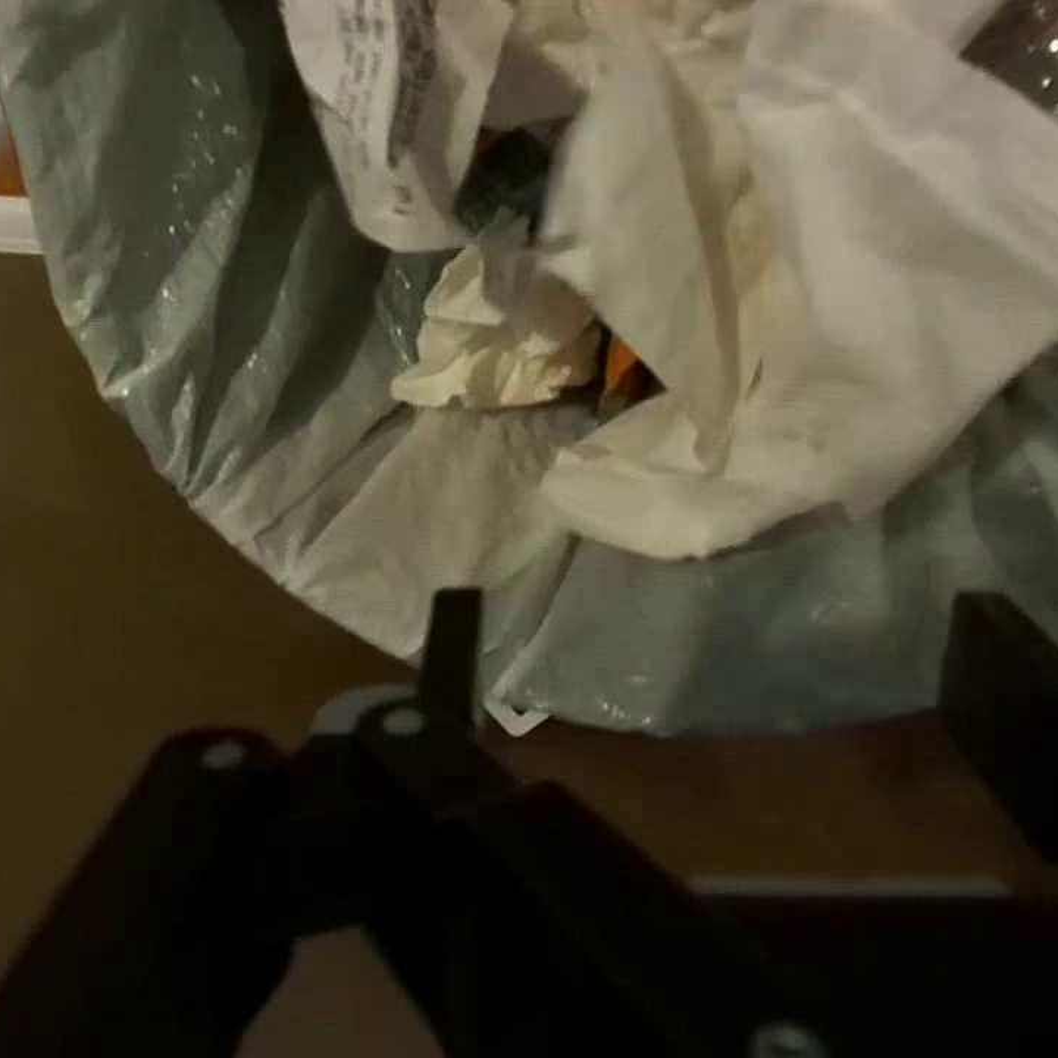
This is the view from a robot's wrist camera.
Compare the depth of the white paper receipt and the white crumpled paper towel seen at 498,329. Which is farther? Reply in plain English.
That would be the white crumpled paper towel.

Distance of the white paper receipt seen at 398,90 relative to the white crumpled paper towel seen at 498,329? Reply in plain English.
About 11.1 cm apart.

